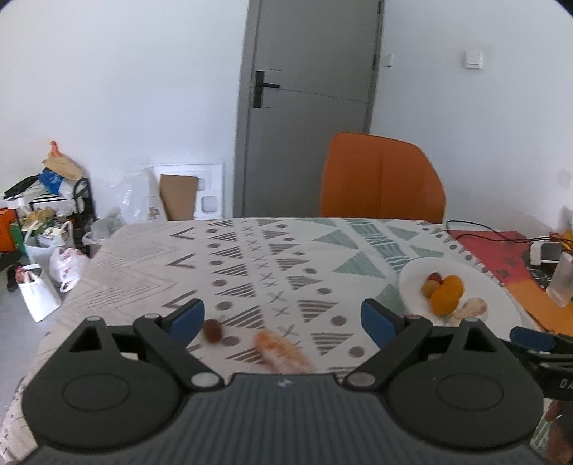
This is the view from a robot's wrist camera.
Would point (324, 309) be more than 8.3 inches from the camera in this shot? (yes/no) Yes.
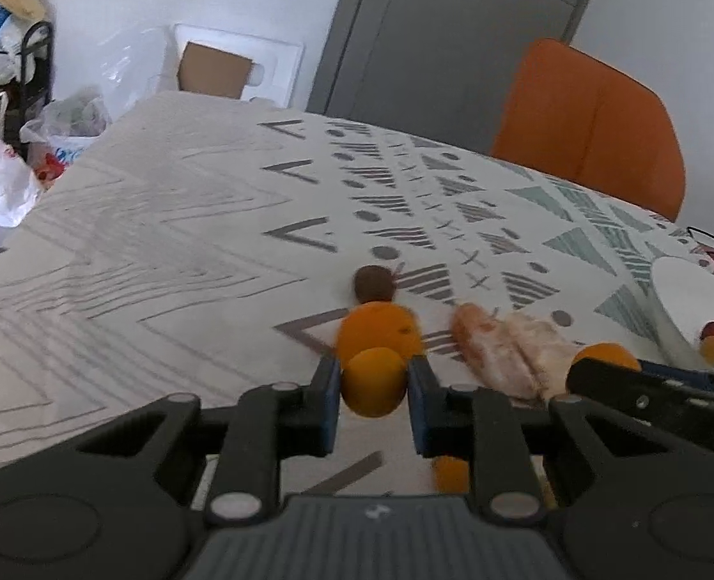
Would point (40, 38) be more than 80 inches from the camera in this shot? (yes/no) No.
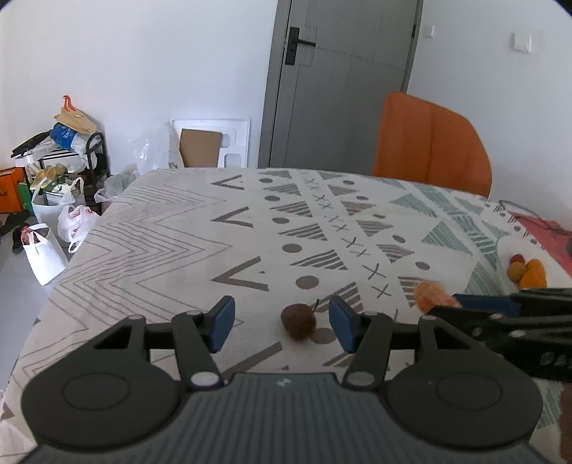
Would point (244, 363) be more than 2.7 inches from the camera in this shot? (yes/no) Yes.
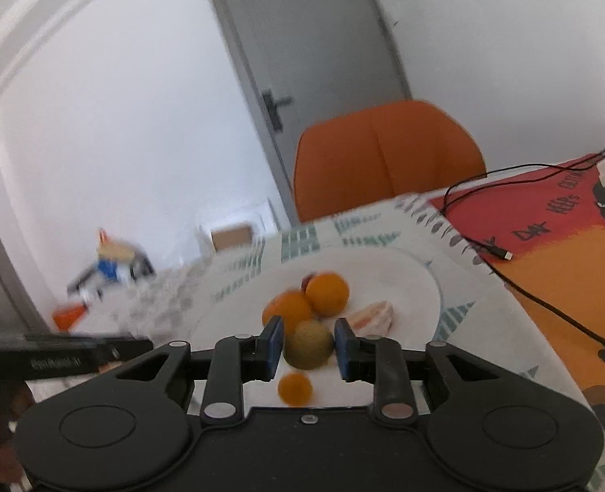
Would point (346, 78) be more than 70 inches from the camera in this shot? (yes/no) No.
